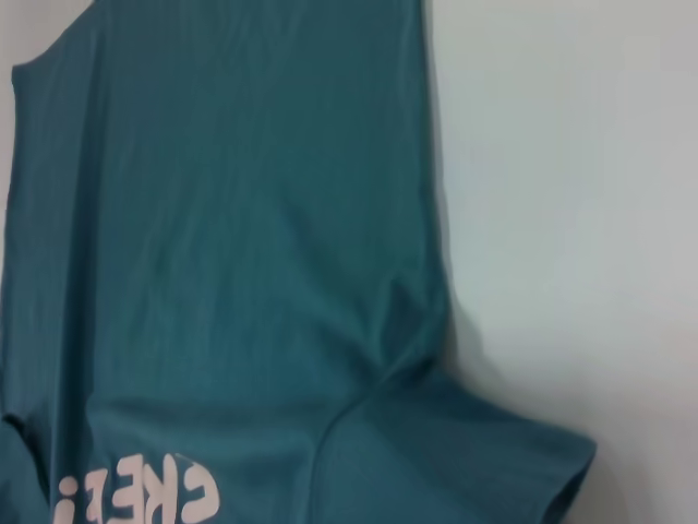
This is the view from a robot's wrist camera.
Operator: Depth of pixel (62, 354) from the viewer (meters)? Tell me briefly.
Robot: Pixel (62, 354) appears at a camera distance of 0.518 m.
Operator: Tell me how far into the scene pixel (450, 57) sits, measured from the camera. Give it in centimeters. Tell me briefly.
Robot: Pixel (450, 57) has a depth from the camera of 35.4 cm.
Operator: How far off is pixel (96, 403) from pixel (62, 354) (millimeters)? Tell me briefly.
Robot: From pixel (62, 354) to pixel (96, 403) it is 55 mm.
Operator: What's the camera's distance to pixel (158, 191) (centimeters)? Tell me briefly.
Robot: Pixel (158, 191) has a depth from the camera of 51.2 cm.
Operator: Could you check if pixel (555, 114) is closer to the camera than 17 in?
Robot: Yes
